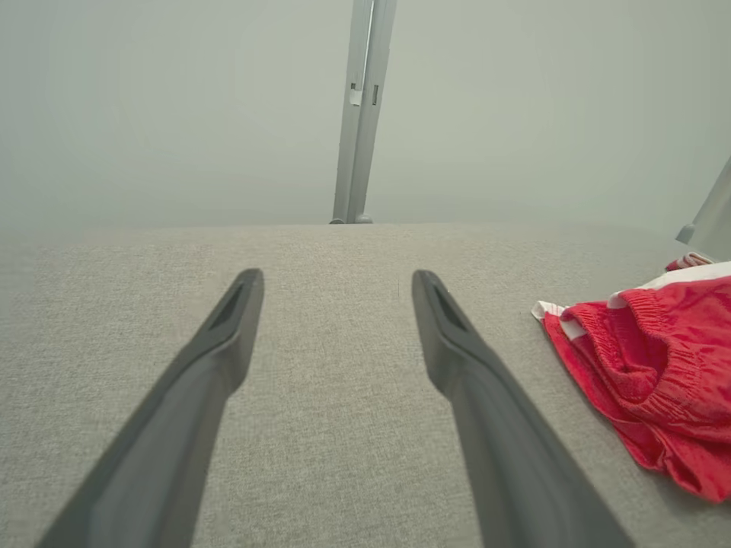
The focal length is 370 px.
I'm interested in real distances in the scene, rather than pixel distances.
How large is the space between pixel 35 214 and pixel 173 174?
22.9 centimetres

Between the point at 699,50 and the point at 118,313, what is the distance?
104.9cm

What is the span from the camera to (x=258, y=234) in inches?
15.20

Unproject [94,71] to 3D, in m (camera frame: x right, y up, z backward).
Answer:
(-0.384, 0.289, -0.474)

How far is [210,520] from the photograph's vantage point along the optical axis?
16.2 centimetres

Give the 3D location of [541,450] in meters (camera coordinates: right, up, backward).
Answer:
(0.030, -0.030, -0.066)

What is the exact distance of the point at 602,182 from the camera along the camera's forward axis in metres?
0.851

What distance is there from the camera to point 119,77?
491 mm

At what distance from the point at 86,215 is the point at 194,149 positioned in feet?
0.710

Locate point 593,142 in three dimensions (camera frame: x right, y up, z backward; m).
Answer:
(0.465, 0.269, -0.791)

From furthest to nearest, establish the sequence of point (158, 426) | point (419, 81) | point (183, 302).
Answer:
point (419, 81), point (183, 302), point (158, 426)

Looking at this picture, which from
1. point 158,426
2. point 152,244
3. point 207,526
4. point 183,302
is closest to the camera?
point 158,426

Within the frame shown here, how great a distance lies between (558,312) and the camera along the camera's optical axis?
1.075 ft

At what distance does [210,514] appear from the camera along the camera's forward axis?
0.164 metres

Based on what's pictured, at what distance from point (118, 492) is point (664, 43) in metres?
0.995

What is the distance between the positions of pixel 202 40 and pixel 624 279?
2.054 ft

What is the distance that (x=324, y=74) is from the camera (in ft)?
1.995

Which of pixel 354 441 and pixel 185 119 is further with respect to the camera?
pixel 185 119

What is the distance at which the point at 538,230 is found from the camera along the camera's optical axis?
50.0 centimetres

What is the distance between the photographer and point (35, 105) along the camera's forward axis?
1.499ft

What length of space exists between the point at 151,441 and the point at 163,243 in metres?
0.331

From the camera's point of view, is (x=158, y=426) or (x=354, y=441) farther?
(x=354, y=441)

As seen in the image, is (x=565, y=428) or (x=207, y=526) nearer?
(x=207, y=526)
